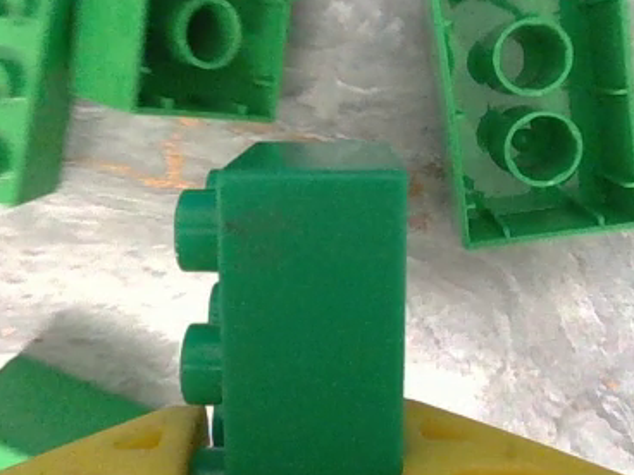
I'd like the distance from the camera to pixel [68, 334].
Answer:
The camera is 15.7 centimetres from pixel [68, 334].
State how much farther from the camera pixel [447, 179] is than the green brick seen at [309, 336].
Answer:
That's about 7.3 centimetres.
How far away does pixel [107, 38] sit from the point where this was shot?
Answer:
It's roughly 11.7 centimetres from the lens.
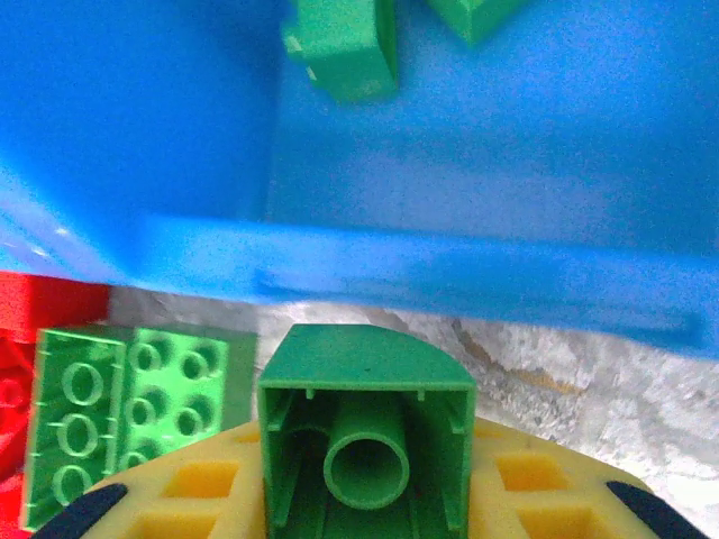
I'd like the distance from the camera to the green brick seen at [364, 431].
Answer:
The camera is 6.5 centimetres from the green brick seen at [364, 431].
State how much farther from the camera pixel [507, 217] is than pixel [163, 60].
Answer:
That's about 3.4 centimetres.
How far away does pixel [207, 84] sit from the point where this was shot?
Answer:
It's roughly 10.6 centimetres from the lens.
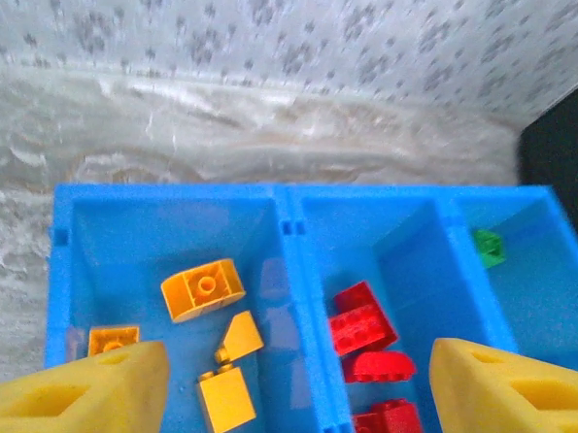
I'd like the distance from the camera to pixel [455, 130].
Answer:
The camera is 58.5 centimetres from pixel [455, 130].
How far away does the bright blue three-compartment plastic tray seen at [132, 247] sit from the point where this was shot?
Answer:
It's roughly 30.9 centimetres from the lens.
